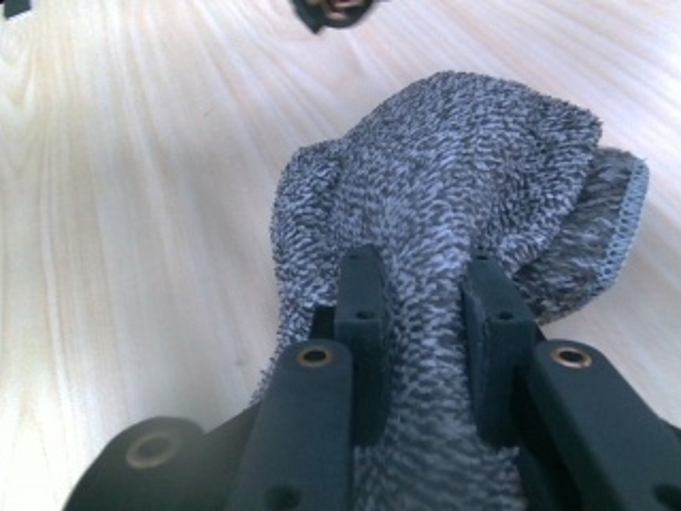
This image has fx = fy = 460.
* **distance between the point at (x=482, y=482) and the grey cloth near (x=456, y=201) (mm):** 51
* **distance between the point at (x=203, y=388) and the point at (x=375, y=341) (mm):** 110
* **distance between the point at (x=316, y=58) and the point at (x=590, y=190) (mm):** 195
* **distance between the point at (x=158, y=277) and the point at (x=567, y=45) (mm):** 220
